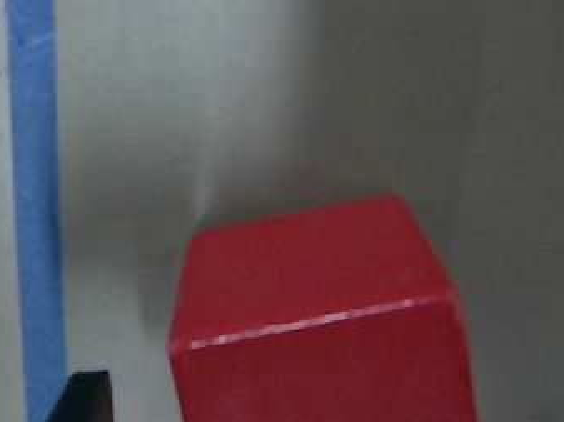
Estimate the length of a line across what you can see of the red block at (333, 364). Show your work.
True span ≈ 4.9 cm
Opposite edges: (176, 386), (465, 347)
Apparent span = √((465 - 176)² + (386 - 347)²) = 292 px
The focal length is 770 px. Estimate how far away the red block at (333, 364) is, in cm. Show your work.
Distance = focal length × true span / apparent span = 770 × 4.9 / 292 = 12.9 cm
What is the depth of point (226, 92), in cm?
16.8
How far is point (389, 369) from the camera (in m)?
0.13
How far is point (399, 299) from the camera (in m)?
0.13
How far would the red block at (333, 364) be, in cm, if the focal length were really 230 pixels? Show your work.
Distance = focal length × true span / apparent span = 230 × 4.9 / 292 = 3.9 cm
